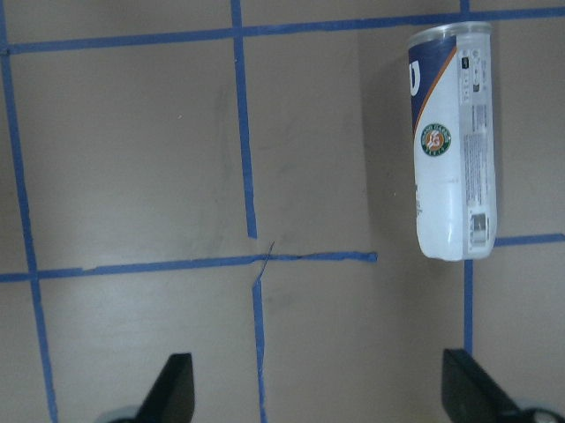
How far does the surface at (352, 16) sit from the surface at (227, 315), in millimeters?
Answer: approx 349 mm
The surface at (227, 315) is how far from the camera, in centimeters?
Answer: Depth: 46.5 cm.
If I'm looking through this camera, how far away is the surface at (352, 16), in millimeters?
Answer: 421 mm from the camera.
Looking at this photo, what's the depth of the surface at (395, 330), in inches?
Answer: Looks like 18.6 in.
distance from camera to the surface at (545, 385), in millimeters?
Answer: Depth: 485 mm.
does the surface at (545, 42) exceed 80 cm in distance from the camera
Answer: No
